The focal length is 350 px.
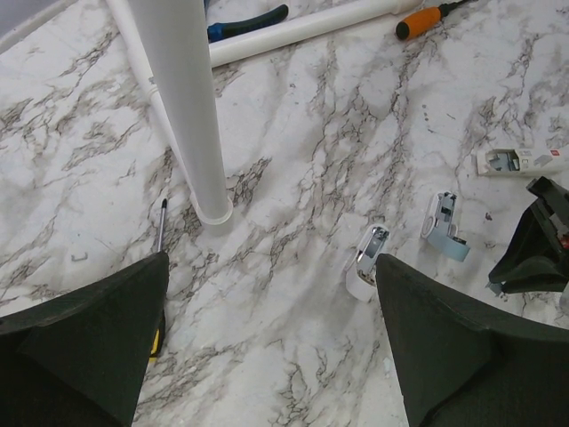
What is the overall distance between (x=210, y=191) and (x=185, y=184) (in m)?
0.131

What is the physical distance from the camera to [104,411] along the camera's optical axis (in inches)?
3.80

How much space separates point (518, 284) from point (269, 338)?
0.748 ft

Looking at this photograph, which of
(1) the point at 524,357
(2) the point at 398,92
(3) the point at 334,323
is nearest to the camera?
(1) the point at 524,357

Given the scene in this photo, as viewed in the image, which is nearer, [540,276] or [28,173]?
[540,276]

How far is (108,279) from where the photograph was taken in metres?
0.111

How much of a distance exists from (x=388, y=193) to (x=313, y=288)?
139 mm

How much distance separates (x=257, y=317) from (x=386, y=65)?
1.159 feet

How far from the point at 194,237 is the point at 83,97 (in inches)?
8.45

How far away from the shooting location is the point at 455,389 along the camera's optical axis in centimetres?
8.1

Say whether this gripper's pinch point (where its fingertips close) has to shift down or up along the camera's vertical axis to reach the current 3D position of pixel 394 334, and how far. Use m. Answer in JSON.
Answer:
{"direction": "down", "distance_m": 0.024}

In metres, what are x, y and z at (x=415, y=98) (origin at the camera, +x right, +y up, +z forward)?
(0.163, 0.151, 0.440)

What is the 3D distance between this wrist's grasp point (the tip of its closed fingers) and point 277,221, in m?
0.224

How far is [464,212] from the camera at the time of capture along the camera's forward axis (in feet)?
1.299

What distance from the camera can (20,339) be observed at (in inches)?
2.61

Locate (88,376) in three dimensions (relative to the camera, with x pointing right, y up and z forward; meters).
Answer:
(-0.051, -0.041, 0.089)

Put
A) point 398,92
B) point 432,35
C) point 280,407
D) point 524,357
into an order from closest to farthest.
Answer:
point 524,357, point 280,407, point 398,92, point 432,35

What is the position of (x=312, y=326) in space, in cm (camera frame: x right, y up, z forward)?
(2.5, -10.7, 34.2)

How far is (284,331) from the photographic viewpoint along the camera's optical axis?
338mm

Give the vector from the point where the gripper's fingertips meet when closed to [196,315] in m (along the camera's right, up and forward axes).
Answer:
(-0.081, -0.075, 0.186)

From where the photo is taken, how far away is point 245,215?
37.1cm

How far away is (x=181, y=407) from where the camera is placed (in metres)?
0.310

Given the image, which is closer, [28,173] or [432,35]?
[28,173]

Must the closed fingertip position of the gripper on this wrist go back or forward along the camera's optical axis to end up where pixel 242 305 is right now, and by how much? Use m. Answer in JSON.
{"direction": "forward", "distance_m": 0.193}

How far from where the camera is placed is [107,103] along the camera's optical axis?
15.64 inches

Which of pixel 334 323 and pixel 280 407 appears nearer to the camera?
pixel 280 407

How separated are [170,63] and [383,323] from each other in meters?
0.305
